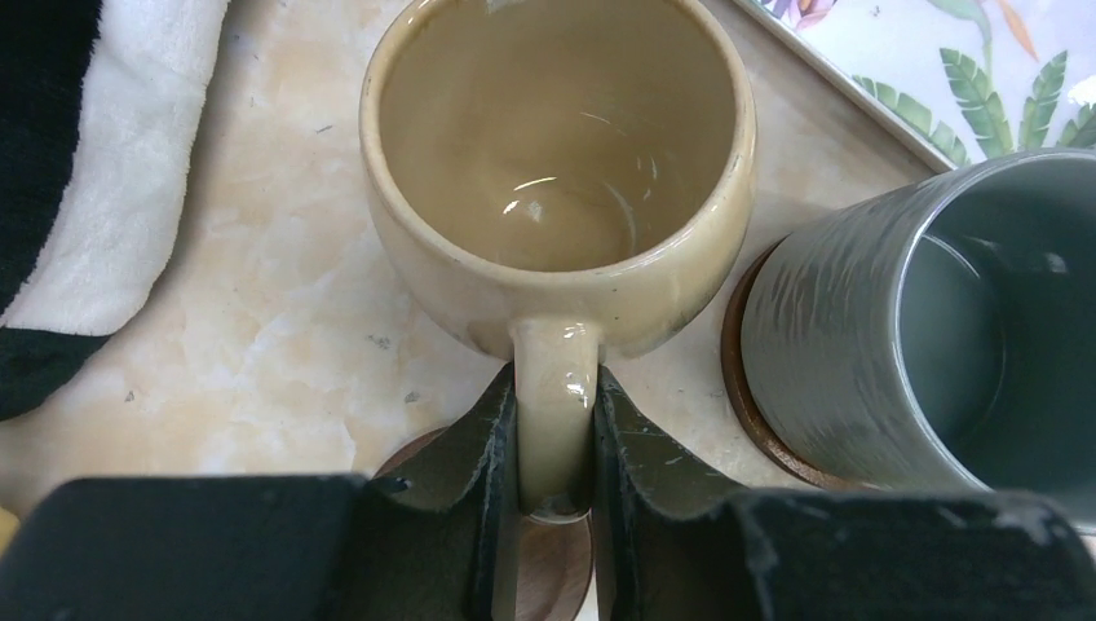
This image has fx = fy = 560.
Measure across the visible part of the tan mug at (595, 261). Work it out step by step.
Physical size ~ 7.7 cm
Endpoints: (392, 261), (732, 261)
Size in pixels = 732 - 392 = 340 px
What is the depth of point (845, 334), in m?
0.141
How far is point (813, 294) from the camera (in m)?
0.160
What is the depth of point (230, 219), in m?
0.223
